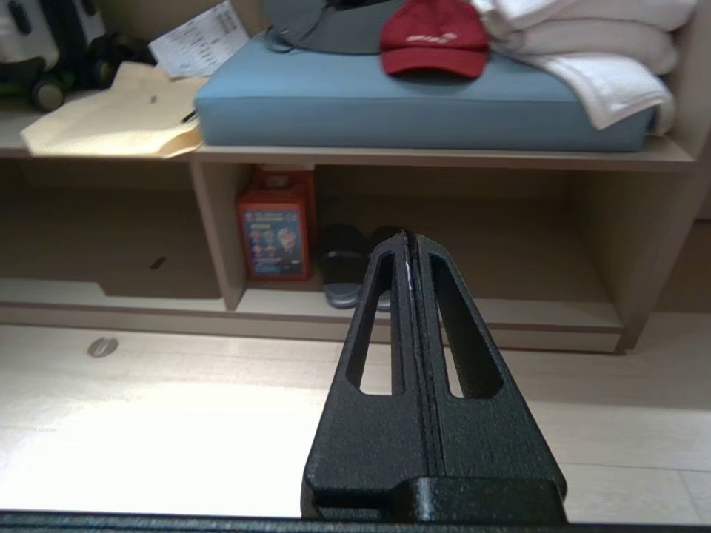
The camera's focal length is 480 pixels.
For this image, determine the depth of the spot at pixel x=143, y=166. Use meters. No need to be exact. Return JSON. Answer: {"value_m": 1.35}
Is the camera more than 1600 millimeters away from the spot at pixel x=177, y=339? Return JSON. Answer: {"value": false}
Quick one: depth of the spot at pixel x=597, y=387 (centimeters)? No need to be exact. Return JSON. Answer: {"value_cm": 91}
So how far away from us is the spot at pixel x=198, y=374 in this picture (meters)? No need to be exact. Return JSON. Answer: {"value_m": 0.97}
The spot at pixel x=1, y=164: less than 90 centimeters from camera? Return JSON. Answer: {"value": false}
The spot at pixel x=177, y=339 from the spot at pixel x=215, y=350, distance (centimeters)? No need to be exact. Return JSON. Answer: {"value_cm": 10}
